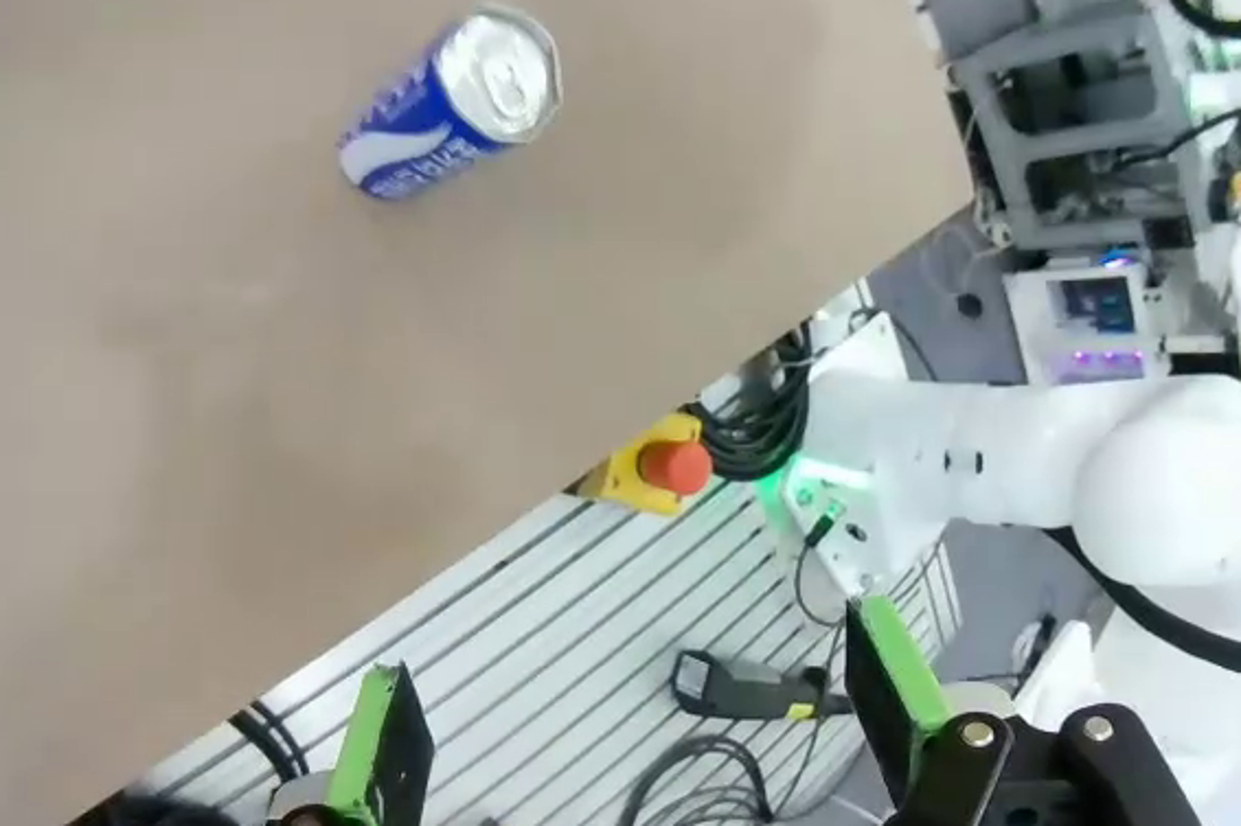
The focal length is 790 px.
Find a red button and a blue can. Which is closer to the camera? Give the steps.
Red button: pixel (674, 467), depth ≈ 52.7 cm
Blue can: pixel (481, 95), depth ≈ 27.5 cm
Compare the depths: 27.5 < 52.7
Closer to the camera: blue can
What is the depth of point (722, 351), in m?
0.513
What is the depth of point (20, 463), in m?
0.297
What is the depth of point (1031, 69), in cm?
231.0
